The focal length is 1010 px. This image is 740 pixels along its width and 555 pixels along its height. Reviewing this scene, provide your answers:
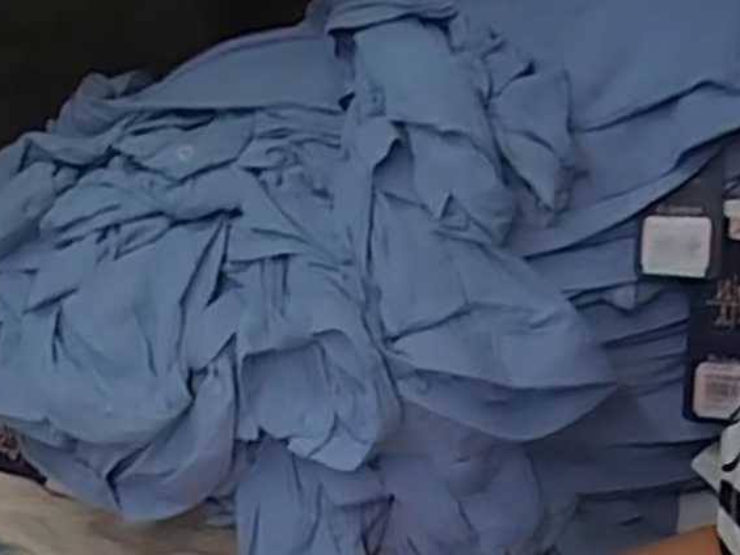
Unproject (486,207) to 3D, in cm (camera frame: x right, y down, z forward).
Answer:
(5.9, -3.5, 51.0)

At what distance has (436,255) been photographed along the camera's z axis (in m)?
0.519

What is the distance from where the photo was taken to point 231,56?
0.593 metres

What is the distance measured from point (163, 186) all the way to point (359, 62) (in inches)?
5.02

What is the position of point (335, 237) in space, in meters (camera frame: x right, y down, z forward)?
(-0.018, -0.021, 0.531)

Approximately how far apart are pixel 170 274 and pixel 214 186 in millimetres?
54

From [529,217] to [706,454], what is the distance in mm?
209

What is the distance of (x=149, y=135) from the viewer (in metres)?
0.565

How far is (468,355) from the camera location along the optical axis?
0.524 m

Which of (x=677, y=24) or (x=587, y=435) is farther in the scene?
(x=587, y=435)

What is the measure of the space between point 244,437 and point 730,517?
0.265 m

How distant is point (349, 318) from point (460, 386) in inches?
2.75

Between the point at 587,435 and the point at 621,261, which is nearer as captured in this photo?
the point at 621,261

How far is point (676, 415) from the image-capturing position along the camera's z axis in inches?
24.23

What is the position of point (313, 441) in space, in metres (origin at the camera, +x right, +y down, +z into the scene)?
(-0.029, 0.086, 0.525)

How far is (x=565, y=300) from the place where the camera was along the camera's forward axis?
54.7 cm

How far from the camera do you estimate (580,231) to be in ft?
1.772

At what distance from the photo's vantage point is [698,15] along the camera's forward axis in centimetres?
52.7

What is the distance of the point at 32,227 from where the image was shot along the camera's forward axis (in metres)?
0.580

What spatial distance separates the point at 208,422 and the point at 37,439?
0.125 m
